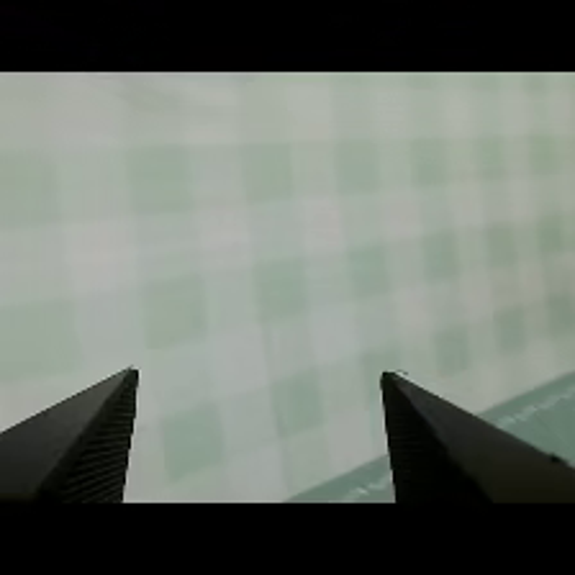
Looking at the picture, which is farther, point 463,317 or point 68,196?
point 463,317

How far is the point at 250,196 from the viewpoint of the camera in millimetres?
394

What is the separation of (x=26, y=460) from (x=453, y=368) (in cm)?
45.2

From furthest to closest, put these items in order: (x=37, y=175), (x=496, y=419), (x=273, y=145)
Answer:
(x=496, y=419)
(x=273, y=145)
(x=37, y=175)

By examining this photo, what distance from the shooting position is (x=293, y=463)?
404 mm

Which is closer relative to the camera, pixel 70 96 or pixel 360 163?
pixel 70 96

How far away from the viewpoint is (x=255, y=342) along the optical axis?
1.286ft

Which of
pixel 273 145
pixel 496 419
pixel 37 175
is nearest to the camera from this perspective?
pixel 37 175

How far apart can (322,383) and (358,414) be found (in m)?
0.040

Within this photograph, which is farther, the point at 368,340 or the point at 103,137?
the point at 368,340

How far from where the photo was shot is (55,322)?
12.77 inches

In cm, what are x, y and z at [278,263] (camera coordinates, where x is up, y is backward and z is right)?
(2.2, -40.4, 0.7)

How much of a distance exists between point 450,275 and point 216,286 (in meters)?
0.214

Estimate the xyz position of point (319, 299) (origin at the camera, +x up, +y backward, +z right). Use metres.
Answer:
(-0.001, -0.422, 0.035)

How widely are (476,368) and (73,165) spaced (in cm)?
35.4

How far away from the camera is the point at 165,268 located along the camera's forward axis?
36.0cm

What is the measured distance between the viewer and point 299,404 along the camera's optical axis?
409 mm

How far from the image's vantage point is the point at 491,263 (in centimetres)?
52.5

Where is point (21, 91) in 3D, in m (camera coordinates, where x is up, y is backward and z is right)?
(0.108, -0.322, -0.129)

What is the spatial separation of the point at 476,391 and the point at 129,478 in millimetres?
300

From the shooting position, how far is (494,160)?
533 millimetres

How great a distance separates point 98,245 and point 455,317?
0.968 feet

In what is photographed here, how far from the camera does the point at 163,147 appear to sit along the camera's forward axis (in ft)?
1.190
